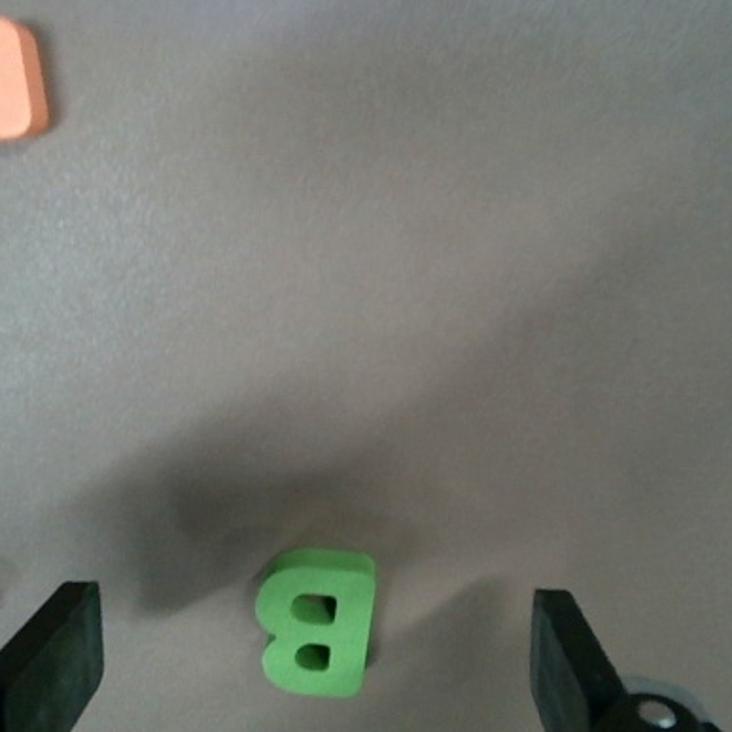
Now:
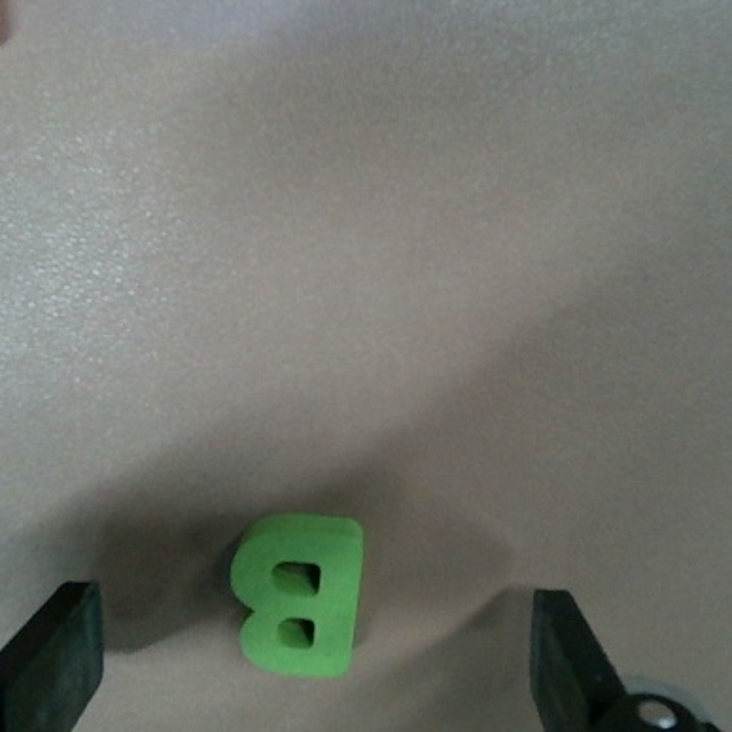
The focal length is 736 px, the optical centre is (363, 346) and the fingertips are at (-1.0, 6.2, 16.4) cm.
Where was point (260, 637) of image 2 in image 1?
[280, 660]
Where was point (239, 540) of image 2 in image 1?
[263, 572]
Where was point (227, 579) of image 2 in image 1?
[253, 607]
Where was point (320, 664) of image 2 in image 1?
[335, 685]
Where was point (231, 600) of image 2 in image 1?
[256, 624]
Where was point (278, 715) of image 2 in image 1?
[296, 728]
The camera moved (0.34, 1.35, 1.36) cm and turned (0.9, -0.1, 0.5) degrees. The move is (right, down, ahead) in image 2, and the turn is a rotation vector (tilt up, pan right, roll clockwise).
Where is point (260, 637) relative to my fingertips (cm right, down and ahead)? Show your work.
Same point in image 1: (280, 660)
Lens distortion: small
Without the rotation = (280, 660) rotated by (-0.9, 0.1, -0.5) degrees = (284, 674)
Disparity in y = 674 − 637 = 37 px
Pixels from centre = 674 − 346 = 328 px
Depth = (focal length × move down − pixels from centre × move ahead) / disparity = (736 × 1.35 − 328 × 1.36) / 37 = (993.6 − 446.08) / 37 = 547.52 / 37 = 14.8 cm
Right of the camera = (x − centre x) × depth / focal length = (260 − 363) × 14.8 / 736 = -2.1 cm
Down from the camera = (y − centre y) × depth / focal length = (637 − 346) × 14.8 / 736 = 5.9 cm
Offset = (right, down, depth) − fingertips = (-2.1, 5.9, 14.8) − (-1.0, 6.2, 16.4) = (-1.1, -0.3, -1.6) cm
Between the fingers? yes
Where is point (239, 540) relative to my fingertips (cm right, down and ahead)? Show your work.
Same point in image 1: (263, 572)
Lens distortion: small
Without the rotation = (263, 572) rotated by (-0.9, 0.1, -0.5) degrees = (266, 586)
Disparity in y = 586 − 540 = 46 px
Pixels from centre = 586 − 346 = 240 px
Depth = (focal length × move down − pixels from centre × move ahead) / disparity = (736 × 1.35 − 240 × 1.36) / 46 = (993.6 − 326.4) / 46 = 667.2 / 46 = 14.5 cm
Right of the camera = (x − centre x) × depth / focal length = (239 − 363) × 14.5 / 736 = -2.4 cm
Down from the camera = (y − centre y) × depth / focal length = (540 − 346) × 14.5 / 736 = 3.8 cm
Offset = (right, down, depth) − fingertips = (-2.4, 3.8, 14.5) − (-1.0, 6.2, 16.4) = (-1.4, -2.4, -1.9) cm
Between the fingers? no
